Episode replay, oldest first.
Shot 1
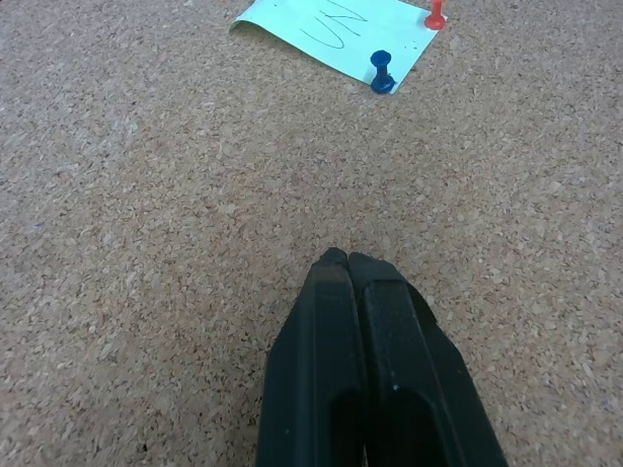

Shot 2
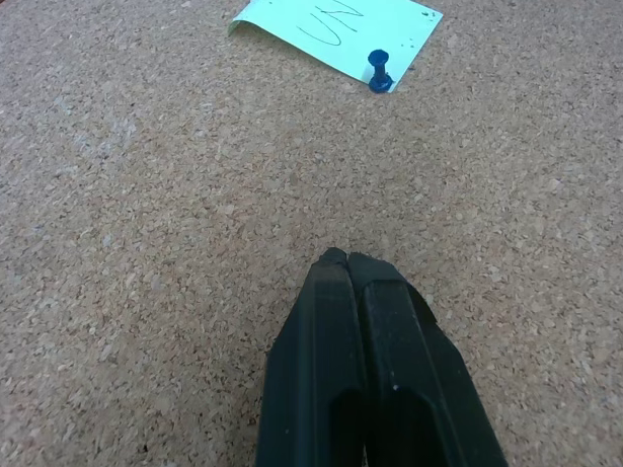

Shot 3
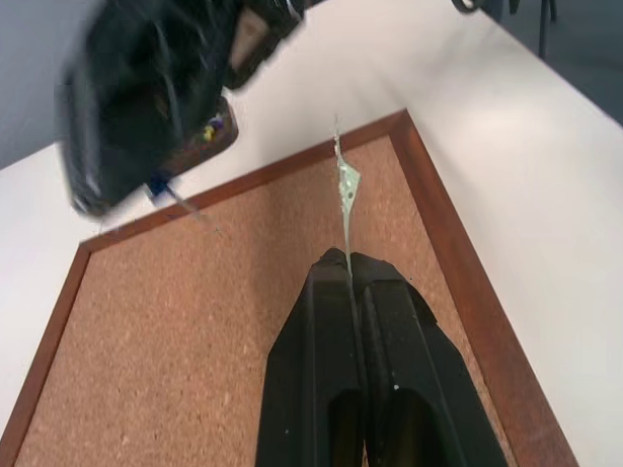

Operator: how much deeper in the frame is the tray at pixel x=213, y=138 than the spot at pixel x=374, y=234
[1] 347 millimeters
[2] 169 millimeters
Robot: 2
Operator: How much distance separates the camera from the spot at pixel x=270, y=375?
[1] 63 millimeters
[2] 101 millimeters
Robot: 1
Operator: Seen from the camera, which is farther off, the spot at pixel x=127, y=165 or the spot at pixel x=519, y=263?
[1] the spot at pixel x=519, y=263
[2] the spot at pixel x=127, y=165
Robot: 1
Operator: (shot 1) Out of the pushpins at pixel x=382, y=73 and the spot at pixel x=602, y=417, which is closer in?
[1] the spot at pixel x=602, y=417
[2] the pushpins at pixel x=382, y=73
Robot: 1
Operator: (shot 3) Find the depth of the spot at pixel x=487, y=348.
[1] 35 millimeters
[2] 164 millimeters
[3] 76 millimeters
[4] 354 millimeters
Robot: 2
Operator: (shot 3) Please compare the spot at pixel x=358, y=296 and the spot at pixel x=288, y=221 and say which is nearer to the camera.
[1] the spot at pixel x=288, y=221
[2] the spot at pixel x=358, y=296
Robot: 2
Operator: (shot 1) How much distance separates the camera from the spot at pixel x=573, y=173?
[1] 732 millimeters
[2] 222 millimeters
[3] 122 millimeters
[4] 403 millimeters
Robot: 3
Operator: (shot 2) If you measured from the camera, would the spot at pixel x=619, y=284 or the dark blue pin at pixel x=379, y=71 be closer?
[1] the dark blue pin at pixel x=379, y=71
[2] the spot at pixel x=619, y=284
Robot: 2
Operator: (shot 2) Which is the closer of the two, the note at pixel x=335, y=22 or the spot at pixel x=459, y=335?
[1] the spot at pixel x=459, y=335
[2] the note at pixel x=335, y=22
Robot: 1
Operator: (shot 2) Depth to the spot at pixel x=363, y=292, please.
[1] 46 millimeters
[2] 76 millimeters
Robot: 2
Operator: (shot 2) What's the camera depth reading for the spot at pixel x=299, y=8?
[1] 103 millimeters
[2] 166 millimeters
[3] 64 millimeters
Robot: 2
